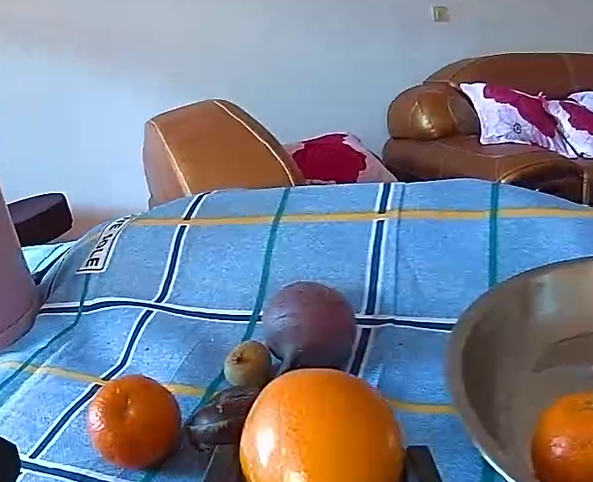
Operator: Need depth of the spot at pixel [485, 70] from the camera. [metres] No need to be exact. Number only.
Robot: 2.58
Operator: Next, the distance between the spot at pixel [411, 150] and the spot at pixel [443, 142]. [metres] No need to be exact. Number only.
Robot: 0.18
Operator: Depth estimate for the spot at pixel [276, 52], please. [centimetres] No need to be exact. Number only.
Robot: 249
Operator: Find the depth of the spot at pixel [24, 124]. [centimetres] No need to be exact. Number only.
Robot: 220
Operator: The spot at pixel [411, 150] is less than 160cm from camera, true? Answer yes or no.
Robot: No.
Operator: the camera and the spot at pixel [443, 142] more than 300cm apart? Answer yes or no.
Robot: No.
